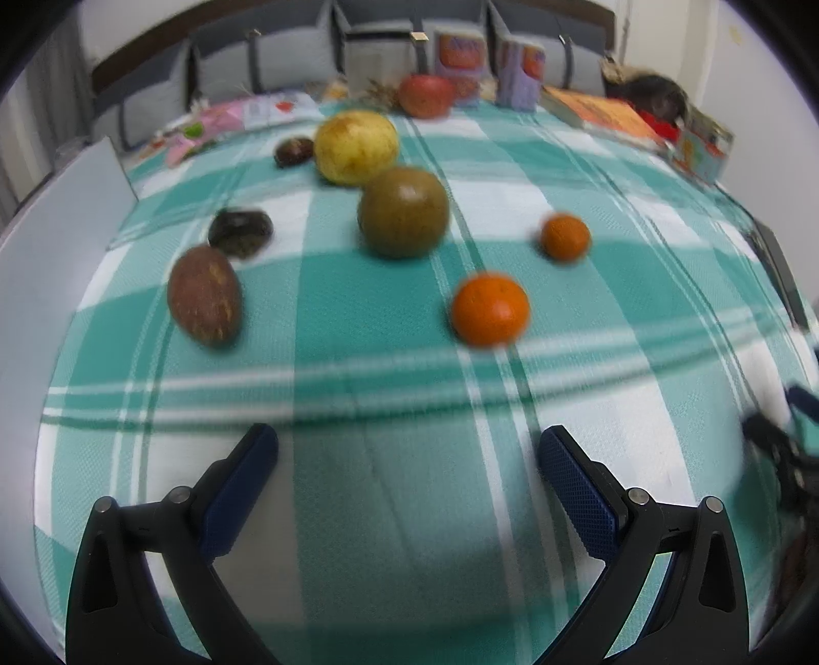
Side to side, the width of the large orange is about 3.3 centimetres.
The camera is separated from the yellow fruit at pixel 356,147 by 17.5 centimetres.
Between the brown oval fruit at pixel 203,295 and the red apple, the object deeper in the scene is the red apple.
